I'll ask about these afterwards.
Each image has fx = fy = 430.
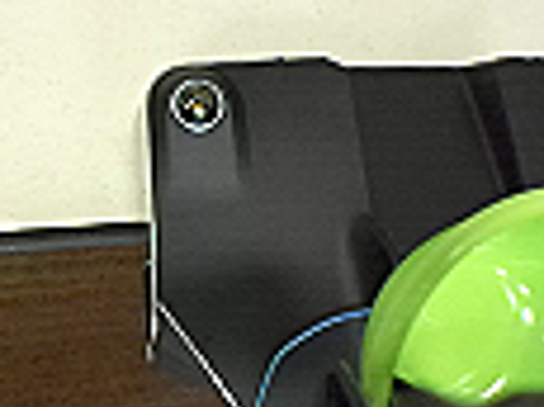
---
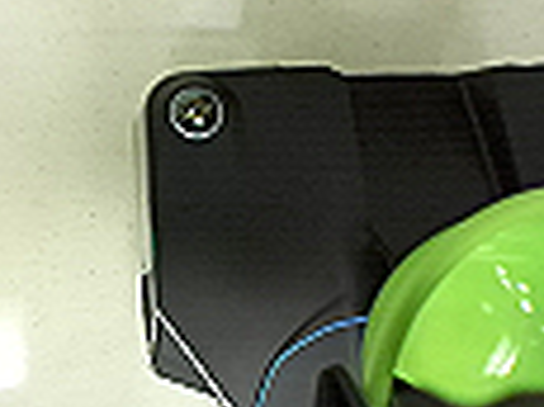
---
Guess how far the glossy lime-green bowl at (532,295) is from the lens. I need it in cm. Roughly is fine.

approximately 15 cm

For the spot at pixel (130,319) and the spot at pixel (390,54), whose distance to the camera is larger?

the spot at pixel (390,54)

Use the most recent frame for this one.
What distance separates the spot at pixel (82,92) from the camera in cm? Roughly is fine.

approximately 72 cm

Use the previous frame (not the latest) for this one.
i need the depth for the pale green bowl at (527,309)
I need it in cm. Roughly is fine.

approximately 15 cm

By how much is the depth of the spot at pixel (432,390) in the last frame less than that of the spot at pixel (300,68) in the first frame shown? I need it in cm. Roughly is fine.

34 cm

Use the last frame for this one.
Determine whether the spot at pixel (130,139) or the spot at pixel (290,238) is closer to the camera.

the spot at pixel (290,238)

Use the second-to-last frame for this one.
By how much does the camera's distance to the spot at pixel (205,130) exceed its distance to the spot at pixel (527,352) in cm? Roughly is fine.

approximately 30 cm

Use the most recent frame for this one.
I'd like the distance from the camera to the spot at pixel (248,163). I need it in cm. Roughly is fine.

approximately 46 cm

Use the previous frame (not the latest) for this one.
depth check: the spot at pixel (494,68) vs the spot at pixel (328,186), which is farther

the spot at pixel (494,68)

